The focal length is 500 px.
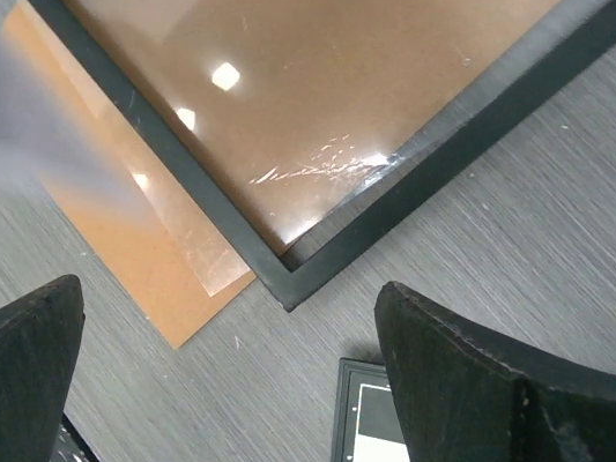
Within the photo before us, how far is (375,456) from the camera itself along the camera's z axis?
1.122 feet

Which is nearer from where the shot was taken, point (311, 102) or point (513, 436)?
point (513, 436)

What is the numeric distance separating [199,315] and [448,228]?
18.9cm

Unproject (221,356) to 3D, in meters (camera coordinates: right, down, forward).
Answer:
(-0.067, 0.097, 0.381)

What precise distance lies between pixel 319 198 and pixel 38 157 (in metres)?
0.241

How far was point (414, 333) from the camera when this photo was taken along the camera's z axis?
123 mm

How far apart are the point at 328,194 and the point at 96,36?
0.217 metres

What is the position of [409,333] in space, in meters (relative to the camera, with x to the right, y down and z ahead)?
(0.024, 0.025, 0.126)

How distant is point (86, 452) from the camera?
0.418m

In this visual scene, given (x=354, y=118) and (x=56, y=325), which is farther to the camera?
(x=354, y=118)

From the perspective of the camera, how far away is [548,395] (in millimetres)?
74

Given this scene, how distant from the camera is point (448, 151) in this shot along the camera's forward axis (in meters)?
0.324

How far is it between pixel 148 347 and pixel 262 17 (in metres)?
0.265

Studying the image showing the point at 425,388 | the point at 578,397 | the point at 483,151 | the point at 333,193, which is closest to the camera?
the point at 578,397

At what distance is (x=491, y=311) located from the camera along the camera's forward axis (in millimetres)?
340

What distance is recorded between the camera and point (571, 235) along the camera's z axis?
32.6 centimetres

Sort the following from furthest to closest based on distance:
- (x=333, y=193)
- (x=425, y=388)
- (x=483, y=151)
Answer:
(x=333, y=193), (x=483, y=151), (x=425, y=388)

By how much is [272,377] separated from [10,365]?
29.3 cm

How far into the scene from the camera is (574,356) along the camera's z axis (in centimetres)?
33.2

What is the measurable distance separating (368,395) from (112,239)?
0.740 ft

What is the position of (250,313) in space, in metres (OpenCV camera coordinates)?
(-0.044, 0.062, 0.373)

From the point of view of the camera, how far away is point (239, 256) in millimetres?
362

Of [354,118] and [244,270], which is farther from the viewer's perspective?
[244,270]
